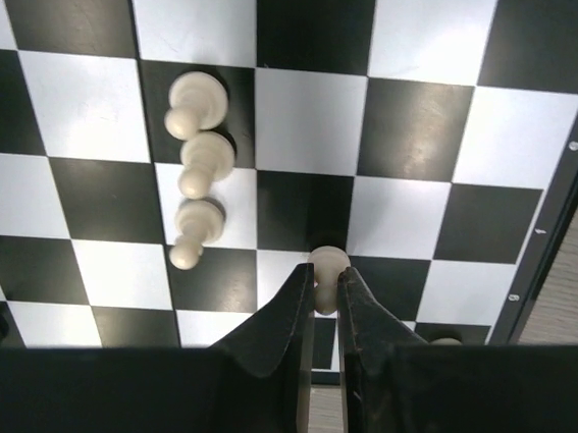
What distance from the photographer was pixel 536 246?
0.150 meters

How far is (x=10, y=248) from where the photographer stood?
0.165 meters

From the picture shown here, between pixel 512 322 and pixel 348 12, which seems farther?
pixel 512 322

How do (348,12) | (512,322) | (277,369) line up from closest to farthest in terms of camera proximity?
(277,369) → (348,12) → (512,322)

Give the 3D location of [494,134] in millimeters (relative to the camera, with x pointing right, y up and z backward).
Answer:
(63, 25, -129)

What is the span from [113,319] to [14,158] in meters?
0.071

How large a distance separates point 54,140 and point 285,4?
81 mm

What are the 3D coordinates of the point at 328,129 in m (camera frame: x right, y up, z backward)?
(0.012, 0.026, -0.133)

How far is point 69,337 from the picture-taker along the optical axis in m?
0.189

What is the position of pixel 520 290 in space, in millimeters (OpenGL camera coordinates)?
(89, -29, -161)

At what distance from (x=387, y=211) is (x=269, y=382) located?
0.100 metres

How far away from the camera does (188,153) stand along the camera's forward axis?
5.25 inches

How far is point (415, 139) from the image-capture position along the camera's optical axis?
0.434 feet

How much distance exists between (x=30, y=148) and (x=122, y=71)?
4.1 cm

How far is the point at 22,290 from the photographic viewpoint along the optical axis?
176 millimetres

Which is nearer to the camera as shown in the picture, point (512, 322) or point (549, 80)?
point (549, 80)

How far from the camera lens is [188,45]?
0.123 meters

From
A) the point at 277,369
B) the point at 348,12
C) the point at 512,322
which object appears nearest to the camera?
the point at 277,369

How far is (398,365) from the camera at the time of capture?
3.9 centimetres

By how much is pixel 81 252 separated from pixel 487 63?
148mm

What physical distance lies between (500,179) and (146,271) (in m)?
0.128

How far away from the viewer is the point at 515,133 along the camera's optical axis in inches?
5.07

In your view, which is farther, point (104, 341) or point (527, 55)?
point (104, 341)
